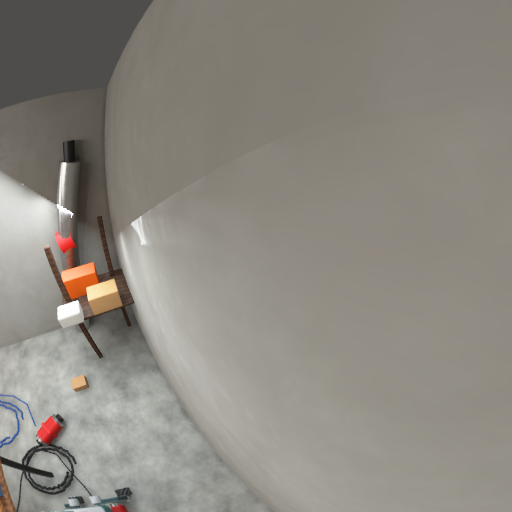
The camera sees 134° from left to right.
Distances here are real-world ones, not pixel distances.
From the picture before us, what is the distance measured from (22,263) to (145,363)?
175.9 cm

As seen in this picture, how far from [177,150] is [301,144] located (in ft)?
0.666

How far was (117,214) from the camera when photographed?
1.128 m

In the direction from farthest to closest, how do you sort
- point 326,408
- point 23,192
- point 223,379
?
point 23,192 → point 223,379 → point 326,408

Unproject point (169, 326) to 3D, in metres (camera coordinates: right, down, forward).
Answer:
(-0.258, 0.211, 0.596)

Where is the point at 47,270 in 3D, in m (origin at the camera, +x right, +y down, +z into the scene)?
(-2.251, 0.157, 1.594)

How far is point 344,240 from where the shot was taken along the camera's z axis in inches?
4.63

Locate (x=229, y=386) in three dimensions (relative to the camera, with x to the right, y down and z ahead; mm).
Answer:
(-47, 234, 342)

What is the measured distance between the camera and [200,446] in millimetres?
1363

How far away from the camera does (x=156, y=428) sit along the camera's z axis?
1.408 meters

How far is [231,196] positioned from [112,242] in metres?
2.439

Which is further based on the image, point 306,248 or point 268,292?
point 268,292

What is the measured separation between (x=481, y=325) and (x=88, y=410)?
2602mm

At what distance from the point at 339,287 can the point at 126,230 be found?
991mm

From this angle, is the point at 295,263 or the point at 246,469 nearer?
the point at 295,263

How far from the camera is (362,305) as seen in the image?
0.118 m

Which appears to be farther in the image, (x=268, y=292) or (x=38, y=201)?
(x=38, y=201)

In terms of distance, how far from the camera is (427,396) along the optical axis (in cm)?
8.7

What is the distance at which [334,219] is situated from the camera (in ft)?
0.391

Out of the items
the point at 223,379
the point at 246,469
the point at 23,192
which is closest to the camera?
the point at 223,379

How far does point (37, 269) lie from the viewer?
4.910 feet

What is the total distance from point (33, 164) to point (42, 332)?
2.072m

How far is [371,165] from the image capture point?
0.093 meters
